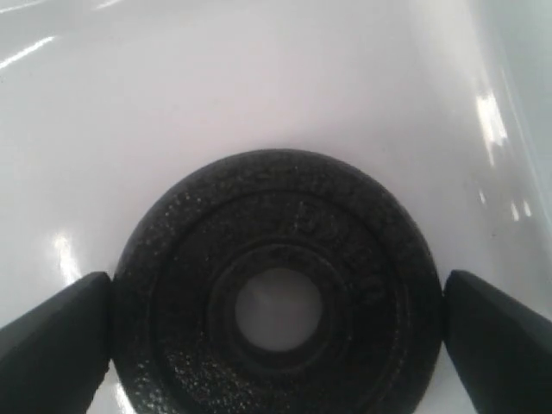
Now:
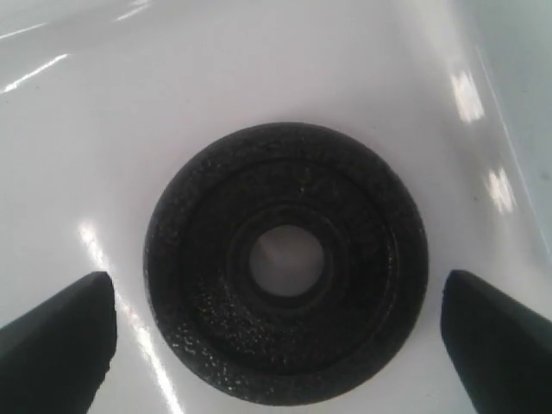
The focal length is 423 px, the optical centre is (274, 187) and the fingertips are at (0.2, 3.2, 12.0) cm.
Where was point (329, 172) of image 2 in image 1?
[327, 206]
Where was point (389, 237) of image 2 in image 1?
[397, 280]
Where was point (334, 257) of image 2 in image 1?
[334, 305]
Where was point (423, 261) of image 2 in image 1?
[437, 309]
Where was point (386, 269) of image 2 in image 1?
[394, 318]
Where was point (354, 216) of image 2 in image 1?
[356, 256]
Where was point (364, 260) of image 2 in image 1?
[369, 307]
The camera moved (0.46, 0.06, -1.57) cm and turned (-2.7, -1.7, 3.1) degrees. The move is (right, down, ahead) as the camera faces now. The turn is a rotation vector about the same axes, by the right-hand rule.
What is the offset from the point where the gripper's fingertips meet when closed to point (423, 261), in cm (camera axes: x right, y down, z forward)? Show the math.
Same point in image 1: (437, 309)
Lens distortion: small
Without the rotation = (437, 309) rotated by (2.7, 1.7, -3.1) degrees = (455, 280)
Shift in x = 455 − 423 = 32 px
Pixels from centre = 455 − 274 = 181 px
Depth = (focal length × move right − pixels from centre × move ahead) ÷ shift = (423 × 0.46 − 181 × (-1.57)) ÷ 32 = (194.58 − (-284.17)) ÷ 32 = 478.75 ÷ 32 = 15.0 cm
Right of the camera = (x − centre x) × depth ÷ focal length = (423 − 274) × 15.0 ÷ 423 = 5.3 cm
Down from the camera = (y − centre y) × depth ÷ focal length = (261 − 187) × 15.0 ÷ 423 = 2.6 cm
From the fingertips = (right, down, depth) − fingertips = (5.3, 2.6, 15.0) − (0.2, 3.2, 12.0) = (5.1, -0.6, 3.0) cm
Between the fingers? no
